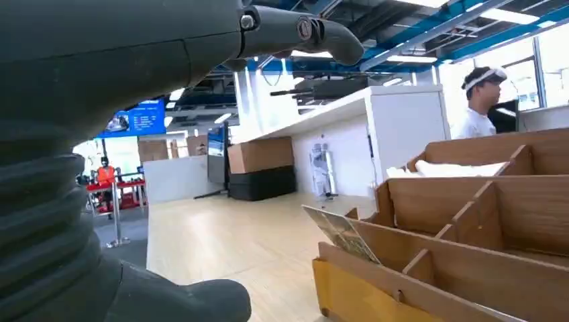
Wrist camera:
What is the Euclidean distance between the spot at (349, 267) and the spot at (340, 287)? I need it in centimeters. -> The distance is about 2.6 cm.
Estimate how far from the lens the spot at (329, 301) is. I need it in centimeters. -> Roughly 24.6 cm.
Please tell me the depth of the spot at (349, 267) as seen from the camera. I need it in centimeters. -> The depth is 21.6 cm.
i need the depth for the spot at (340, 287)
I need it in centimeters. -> Roughly 23.0 cm.
